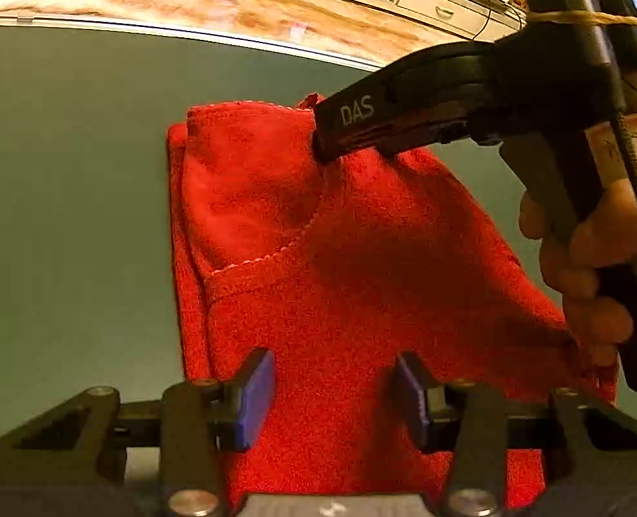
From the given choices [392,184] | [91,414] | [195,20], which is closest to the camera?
[91,414]

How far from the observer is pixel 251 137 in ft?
0.774

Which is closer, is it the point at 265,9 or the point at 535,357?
the point at 535,357

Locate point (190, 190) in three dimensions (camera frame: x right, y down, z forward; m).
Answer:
(-0.060, -0.031, 0.215)

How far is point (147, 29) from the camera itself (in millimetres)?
354

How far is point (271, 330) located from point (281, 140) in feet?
0.353

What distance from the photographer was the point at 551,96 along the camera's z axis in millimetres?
142

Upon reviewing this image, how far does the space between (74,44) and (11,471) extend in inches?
13.46

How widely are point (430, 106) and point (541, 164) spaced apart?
5.4cm

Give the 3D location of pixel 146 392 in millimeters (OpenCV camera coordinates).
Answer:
(-62, 48, 158)

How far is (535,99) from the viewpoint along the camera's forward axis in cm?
14.7

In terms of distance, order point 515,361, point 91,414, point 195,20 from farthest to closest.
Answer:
1. point 195,20
2. point 515,361
3. point 91,414

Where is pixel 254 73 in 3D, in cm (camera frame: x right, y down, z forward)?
(-5.1, -14.5, 35.3)

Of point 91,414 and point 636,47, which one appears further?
point 636,47

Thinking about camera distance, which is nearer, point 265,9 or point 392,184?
point 392,184

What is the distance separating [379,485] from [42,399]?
0.119 m

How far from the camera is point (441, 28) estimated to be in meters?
1.892

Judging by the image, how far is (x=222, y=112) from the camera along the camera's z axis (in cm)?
24.2

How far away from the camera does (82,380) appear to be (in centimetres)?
15.1

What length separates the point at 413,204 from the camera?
0.767 feet

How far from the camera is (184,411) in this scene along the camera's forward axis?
0.088 meters

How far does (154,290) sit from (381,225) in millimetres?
106

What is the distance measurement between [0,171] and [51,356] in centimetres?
11.1
